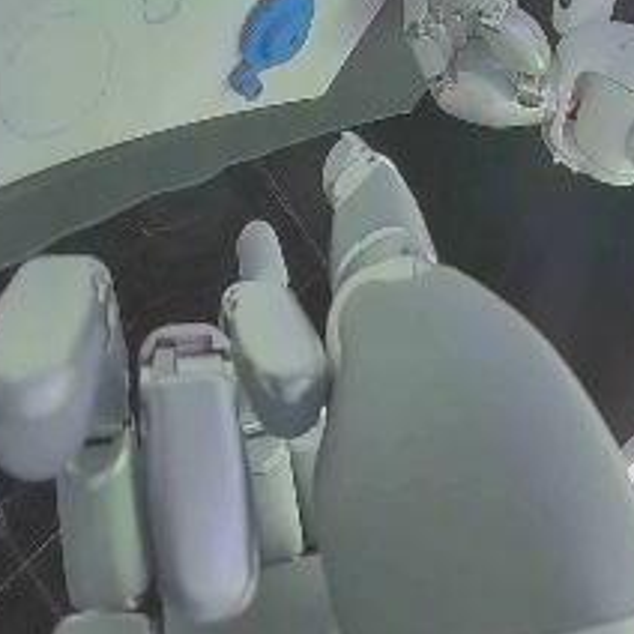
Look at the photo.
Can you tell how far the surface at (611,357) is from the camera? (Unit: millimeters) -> About 925 mm.
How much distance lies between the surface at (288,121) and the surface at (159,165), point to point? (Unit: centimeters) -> About 17 cm.
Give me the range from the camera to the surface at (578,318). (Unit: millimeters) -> About 929 mm.
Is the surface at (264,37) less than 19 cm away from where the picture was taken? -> No.
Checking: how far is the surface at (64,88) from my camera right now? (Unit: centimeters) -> About 17 cm.
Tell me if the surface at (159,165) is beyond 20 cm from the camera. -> Yes.
